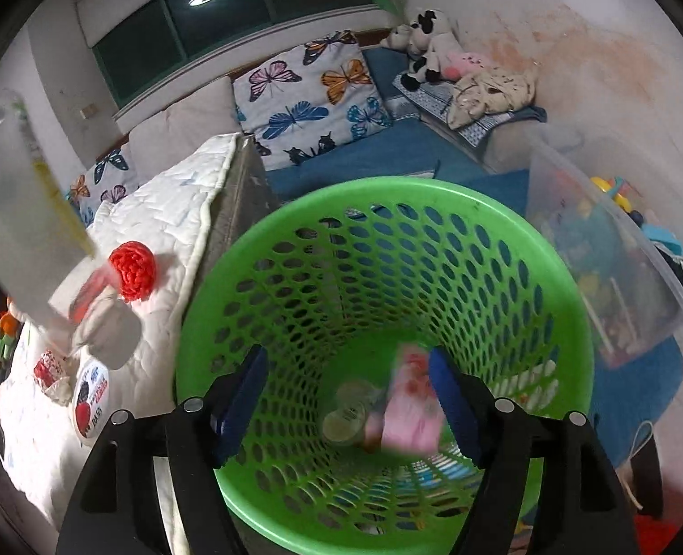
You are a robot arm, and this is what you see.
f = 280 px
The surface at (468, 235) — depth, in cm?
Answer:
21.1 centimetres.
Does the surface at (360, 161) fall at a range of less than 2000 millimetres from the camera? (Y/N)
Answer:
Y.
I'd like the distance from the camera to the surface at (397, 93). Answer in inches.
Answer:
39.4 inches.
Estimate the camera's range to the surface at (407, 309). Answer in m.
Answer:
0.336 metres.
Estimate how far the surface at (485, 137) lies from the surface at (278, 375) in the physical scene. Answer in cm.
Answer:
73.5 centimetres.
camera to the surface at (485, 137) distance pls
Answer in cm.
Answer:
59.9 centimetres.
